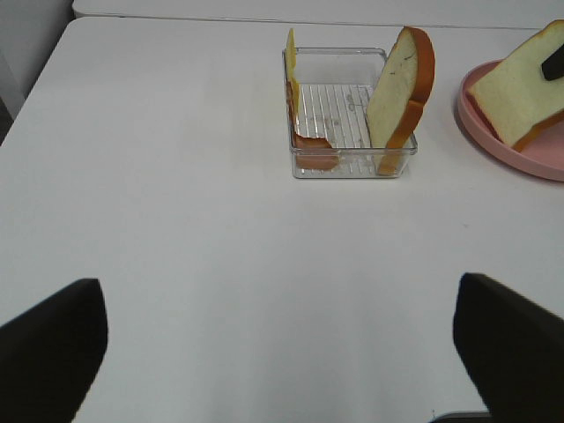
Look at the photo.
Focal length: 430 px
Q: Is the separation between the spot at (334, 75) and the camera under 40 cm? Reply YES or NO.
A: NO
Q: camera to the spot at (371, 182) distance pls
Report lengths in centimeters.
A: That's 48.0 cm.
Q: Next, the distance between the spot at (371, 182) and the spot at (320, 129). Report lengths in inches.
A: approx 3.9 in
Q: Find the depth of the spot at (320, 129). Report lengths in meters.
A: Approximately 0.534 m.
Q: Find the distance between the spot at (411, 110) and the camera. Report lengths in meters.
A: It's about 0.421 m away.
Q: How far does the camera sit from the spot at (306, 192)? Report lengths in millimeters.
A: It's 465 mm away.
